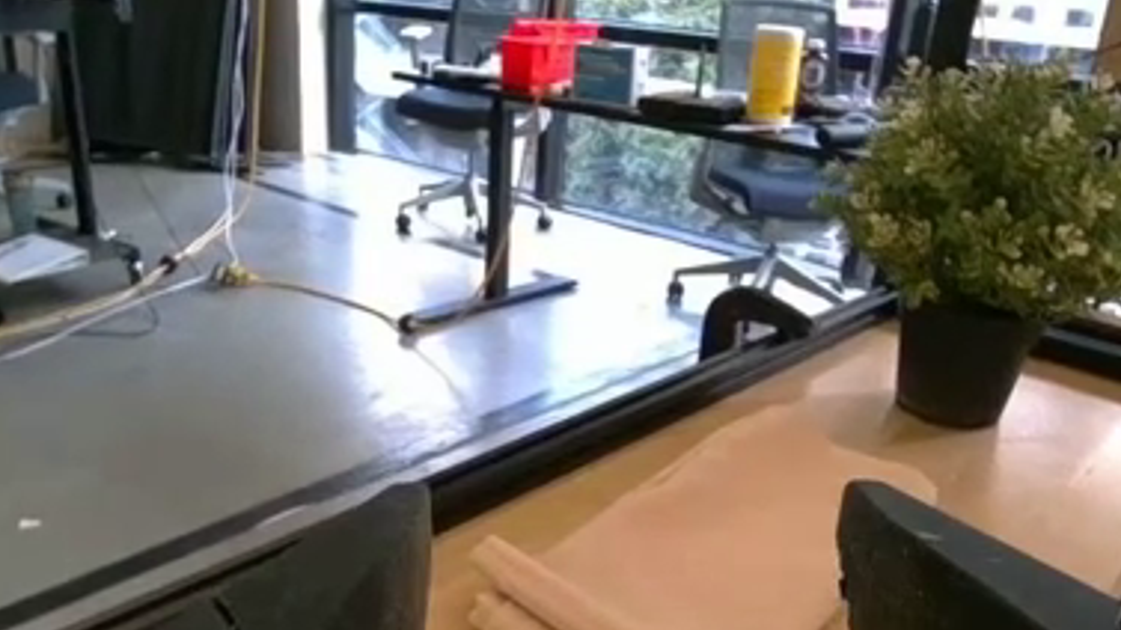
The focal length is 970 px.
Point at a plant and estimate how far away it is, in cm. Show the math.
Position in the image: (1003, 206)
Edges: (1015, 66), (1015, 313)
Size in the image = 313 − 66 = 247 px
True size ≈ 13.6 cm
Depth = focal length × true size ÷ size in the image = 970 × 13.6 ÷ 247 = 53.4 cm
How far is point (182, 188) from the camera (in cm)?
424.3
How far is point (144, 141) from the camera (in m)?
4.312
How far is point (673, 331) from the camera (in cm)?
304.5
